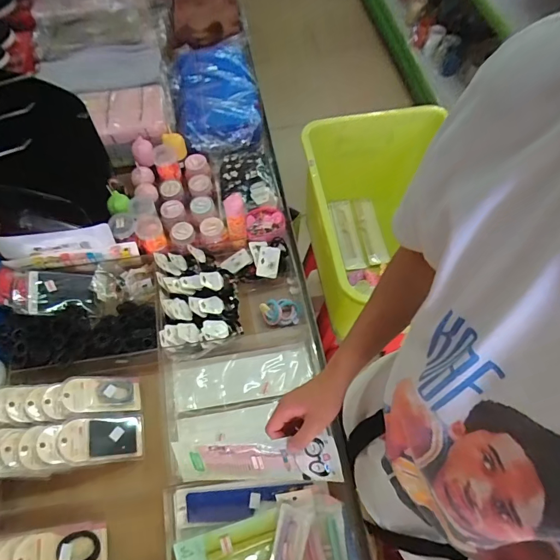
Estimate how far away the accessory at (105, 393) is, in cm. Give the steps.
Opposite edges: (59, 396), (140, 393)
True size ≈ 15.2 cm
Size in pixels = √((140 − 59)² + (396 − 393)²) = 81 px
Focal length ≈ 390 px
Depth = focal length × true size ÷ size in pixels = 390 × 15.2 ÷ 81 = 73.2 cm
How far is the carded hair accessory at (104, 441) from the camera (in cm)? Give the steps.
Opposite edges: (55, 443), (142, 439)
True size ≈ 15.6 cm
Size in pixels = √((142 − 55)² + (443 − 439)²) = 87 px
Depth = focal length × true size ÷ size in pixels = 390 × 15.6 ÷ 87 = 69.9 cm
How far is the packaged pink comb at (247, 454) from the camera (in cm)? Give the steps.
Opposite edges: (173, 457), (338, 455)
True size ≈ 24.9 cm
Size in pixels = √((338 − 173)² + (457 − 455)²) = 165 px
Depth = focal length × true size ÷ size in pixels = 390 × 24.9 ÷ 165 = 58.9 cm
